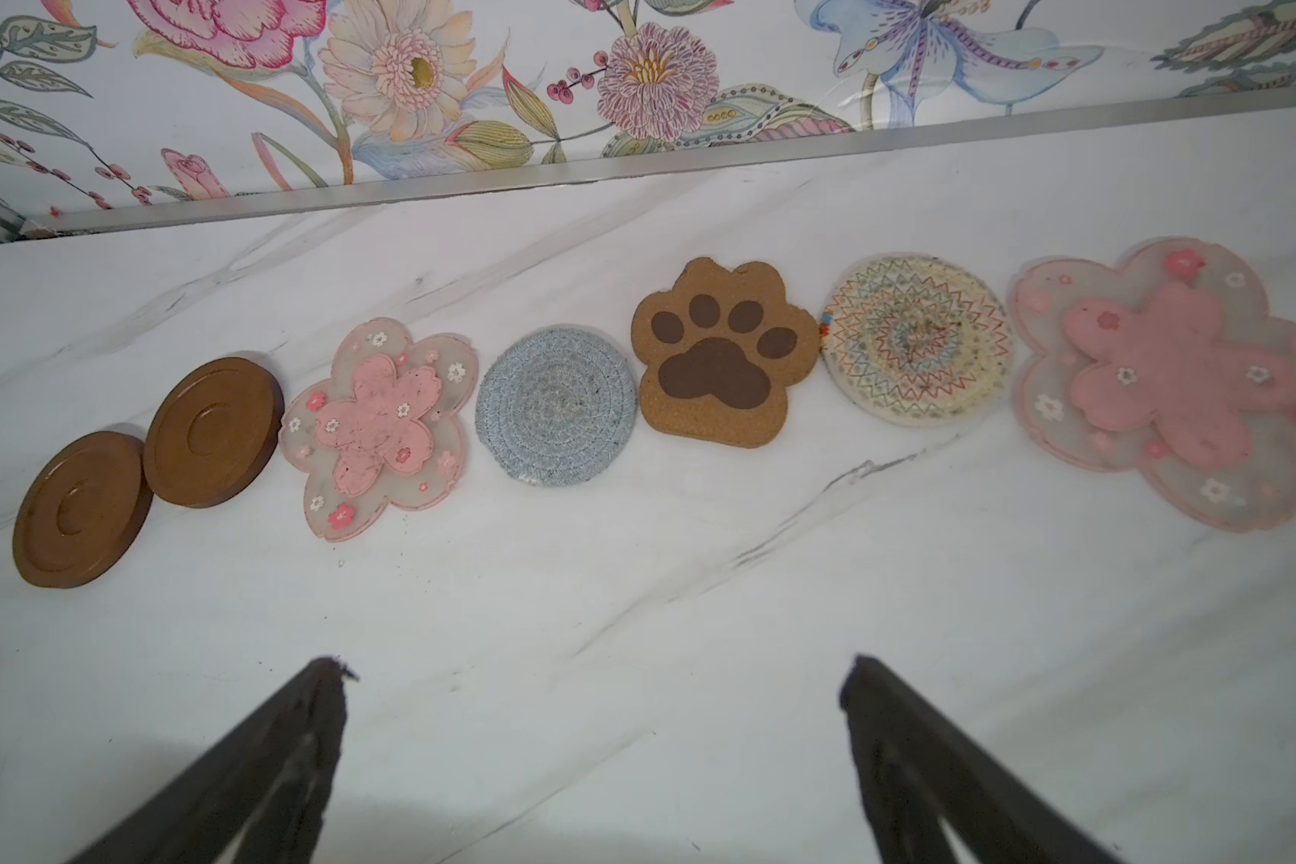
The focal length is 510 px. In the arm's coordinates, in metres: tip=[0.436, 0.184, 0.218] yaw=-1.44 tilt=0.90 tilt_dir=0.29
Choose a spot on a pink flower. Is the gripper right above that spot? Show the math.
Pink flower: at (377, 428)
Where the gripper would land: (661, 655)
Offset right in the picture ~ -0.191 m
Offset up in the picture ~ 0.137 m
Picture right, in the arm's axes = (cos(yaw), sin(yaw)) = (cos(-1.44), sin(-1.44)) = (0.130, -0.991)
Picture up, in the arm's axes = (-sin(yaw), cos(yaw)) = (0.991, 0.130)
Move = offset right * picture right + offset up * picture up = -0.191 * (0.130, -0.991) + 0.137 * (0.991, 0.130) = (0.111, 0.207) m
New position = tip + move = (0.436, 0.184) + (0.111, 0.207) = (0.547, 0.391) m
Length of the move = sqrt(0.111**2 + 0.207**2) = 0.235 m
Lined up (within 0.02 m)? 0.235 >= 0.02, so no
